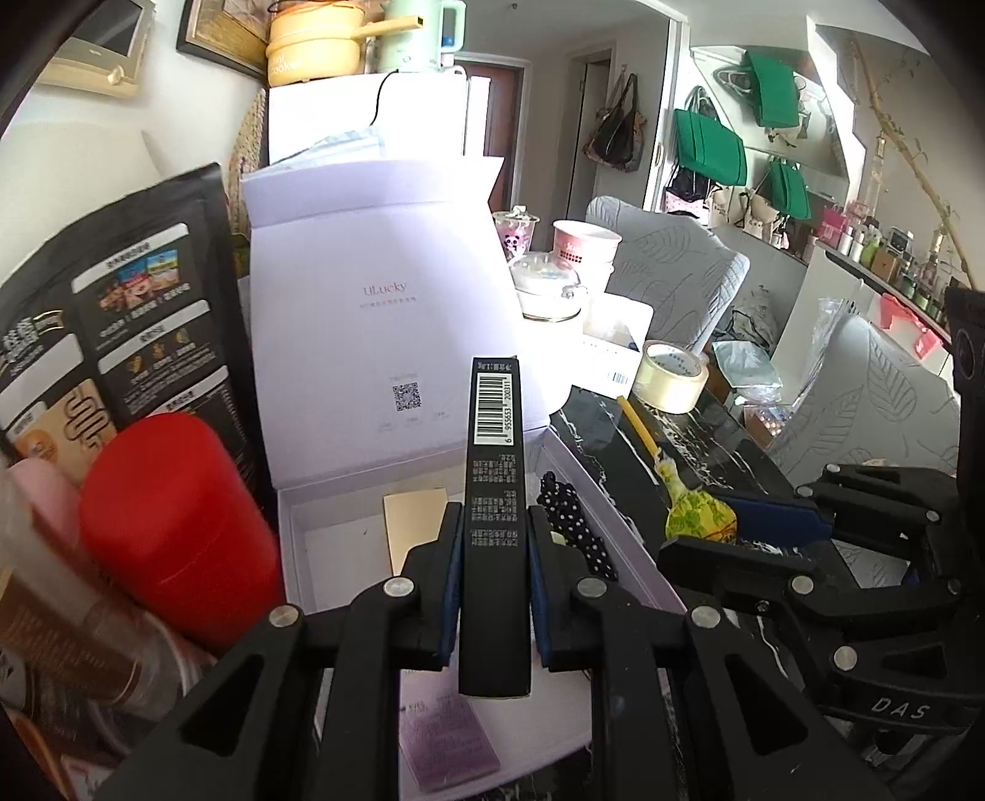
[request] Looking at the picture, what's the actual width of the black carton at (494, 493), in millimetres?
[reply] I'd say 17 millimetres.
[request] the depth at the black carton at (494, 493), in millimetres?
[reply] Maybe 110 millimetres.
